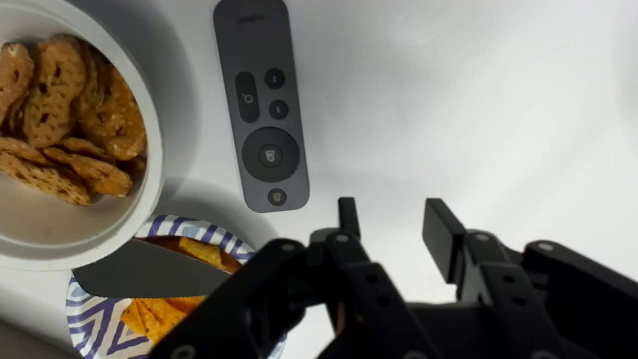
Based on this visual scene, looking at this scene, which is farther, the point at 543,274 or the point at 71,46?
the point at 71,46

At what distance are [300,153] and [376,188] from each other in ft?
0.201

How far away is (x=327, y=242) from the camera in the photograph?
0.408ft

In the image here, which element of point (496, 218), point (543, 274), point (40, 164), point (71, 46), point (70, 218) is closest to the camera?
point (543, 274)

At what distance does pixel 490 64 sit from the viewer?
0.791ft

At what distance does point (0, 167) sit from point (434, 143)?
283mm

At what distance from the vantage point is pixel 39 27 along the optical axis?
0.208 metres

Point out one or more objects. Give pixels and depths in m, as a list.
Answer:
- remote [261,109]: 0.243 m

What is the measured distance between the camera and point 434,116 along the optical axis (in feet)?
0.822

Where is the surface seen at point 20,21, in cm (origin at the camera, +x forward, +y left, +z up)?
(20.2, 16.5, 8.8)

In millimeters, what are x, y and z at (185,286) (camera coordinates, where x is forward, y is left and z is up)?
(243, 90, -70)

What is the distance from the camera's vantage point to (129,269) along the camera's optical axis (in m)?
0.239

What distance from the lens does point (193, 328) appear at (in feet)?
0.278

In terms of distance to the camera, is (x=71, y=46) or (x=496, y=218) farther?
(x=496, y=218)

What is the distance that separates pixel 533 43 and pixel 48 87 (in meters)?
0.295

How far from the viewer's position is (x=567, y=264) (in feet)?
0.360

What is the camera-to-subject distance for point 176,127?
0.250 m

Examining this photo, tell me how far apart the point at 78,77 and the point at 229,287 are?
16.8 centimetres
